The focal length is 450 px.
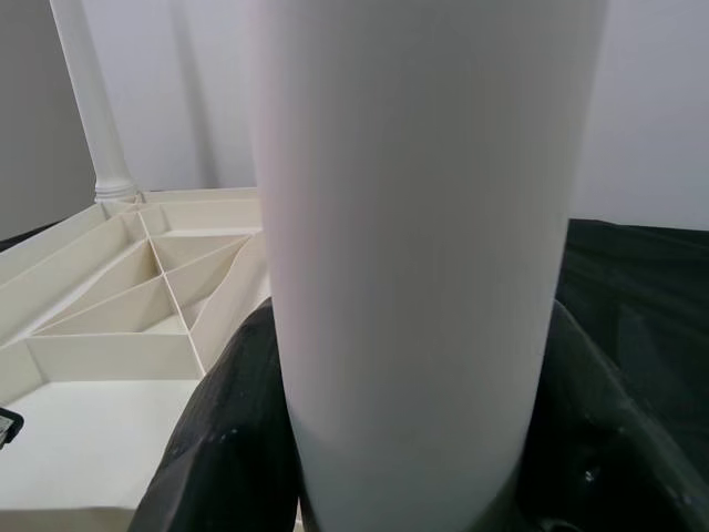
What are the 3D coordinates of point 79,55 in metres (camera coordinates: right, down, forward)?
(-0.283, -0.209, 0.458)

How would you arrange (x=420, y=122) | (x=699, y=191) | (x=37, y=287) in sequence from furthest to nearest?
(x=699, y=191) > (x=37, y=287) > (x=420, y=122)

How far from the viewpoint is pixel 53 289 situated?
14.34 inches

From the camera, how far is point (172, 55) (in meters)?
0.60

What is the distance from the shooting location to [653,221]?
1.750ft

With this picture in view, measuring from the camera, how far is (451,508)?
58 millimetres

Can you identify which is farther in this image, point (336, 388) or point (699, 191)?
point (699, 191)

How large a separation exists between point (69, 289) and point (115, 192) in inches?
5.88

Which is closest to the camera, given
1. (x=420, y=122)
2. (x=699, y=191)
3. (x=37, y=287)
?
(x=420, y=122)

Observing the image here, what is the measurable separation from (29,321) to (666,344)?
49.1 centimetres

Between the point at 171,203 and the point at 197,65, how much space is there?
0.23 m

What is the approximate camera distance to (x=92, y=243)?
425mm

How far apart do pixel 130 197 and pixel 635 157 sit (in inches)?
22.71

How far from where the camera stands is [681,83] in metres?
0.47

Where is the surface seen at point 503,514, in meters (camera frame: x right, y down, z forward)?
(0.021, 0.036, 0.062)

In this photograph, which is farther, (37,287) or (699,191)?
(699,191)

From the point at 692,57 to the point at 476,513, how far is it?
0.57m

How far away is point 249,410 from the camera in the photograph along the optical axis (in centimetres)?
5.6

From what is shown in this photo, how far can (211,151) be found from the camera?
0.64 meters

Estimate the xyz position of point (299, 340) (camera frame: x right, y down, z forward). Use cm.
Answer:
(-0.7, 1.0, 5.5)

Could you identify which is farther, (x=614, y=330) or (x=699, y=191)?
(x=699, y=191)

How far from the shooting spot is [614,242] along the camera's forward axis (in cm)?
53.1

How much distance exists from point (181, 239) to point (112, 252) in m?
0.07
